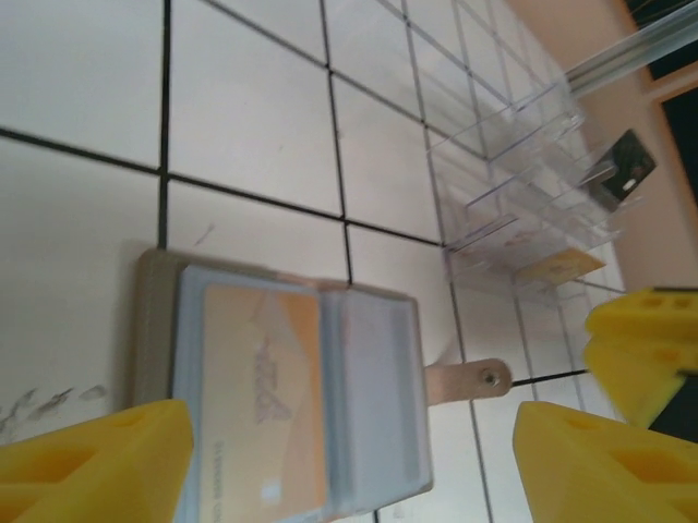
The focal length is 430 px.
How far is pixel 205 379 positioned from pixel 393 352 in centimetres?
10.2

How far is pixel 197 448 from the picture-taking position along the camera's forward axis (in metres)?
0.143

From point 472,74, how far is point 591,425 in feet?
1.403

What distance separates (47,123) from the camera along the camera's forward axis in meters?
0.143

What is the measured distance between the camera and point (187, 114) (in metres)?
0.183

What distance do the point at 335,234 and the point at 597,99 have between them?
772mm

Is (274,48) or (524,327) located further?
(524,327)

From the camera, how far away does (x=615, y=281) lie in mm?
620

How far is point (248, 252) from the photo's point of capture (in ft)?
0.615

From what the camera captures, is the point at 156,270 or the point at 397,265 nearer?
the point at 156,270

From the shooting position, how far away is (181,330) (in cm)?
15.1

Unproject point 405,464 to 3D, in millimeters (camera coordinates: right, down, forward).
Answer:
(28, 98, 209)

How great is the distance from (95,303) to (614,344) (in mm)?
206

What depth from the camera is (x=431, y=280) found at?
282mm

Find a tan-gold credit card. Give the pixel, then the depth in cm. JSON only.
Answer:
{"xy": [260, 398], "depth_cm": 16.3}

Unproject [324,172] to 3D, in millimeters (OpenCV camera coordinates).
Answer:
(-12, -50, 236)

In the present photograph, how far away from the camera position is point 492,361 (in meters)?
0.248

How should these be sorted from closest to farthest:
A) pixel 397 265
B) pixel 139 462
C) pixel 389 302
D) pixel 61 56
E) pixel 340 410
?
pixel 139 462 < pixel 61 56 < pixel 340 410 < pixel 389 302 < pixel 397 265
